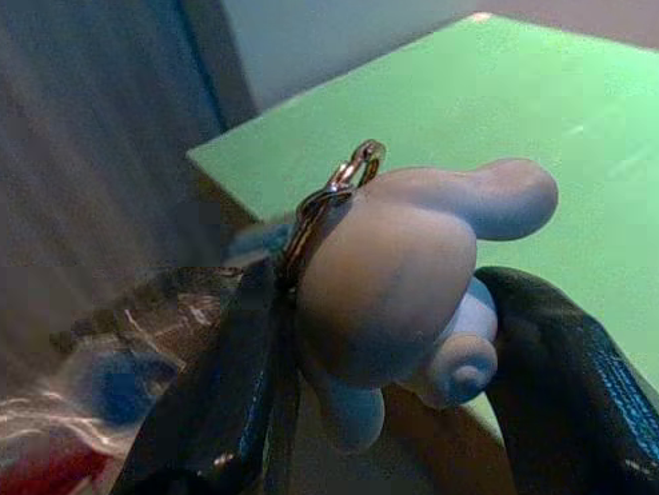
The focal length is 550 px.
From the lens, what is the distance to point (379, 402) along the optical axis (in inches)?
3.74

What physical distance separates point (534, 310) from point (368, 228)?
26mm

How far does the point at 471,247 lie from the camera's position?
0.079 m

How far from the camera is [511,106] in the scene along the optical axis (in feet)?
1.797

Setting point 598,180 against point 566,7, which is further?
point 566,7

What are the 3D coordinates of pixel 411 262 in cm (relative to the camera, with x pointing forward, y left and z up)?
(7.4, -1.1, -0.2)

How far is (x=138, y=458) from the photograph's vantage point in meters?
0.063

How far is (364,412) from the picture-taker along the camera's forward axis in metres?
0.092

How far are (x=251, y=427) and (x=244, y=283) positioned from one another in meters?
0.028

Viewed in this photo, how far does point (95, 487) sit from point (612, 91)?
0.903 m

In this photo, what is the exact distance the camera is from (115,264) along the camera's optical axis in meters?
0.820

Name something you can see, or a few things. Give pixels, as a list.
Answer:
- metal key ring [336, 186]

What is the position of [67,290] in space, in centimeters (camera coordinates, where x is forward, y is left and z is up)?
(80.3, 37.8, -6.1)

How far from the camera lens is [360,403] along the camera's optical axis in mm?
90

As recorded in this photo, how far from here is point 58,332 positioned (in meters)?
0.825

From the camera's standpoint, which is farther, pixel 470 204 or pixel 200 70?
pixel 200 70

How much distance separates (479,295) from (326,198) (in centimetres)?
2.7

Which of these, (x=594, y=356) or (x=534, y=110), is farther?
(x=534, y=110)
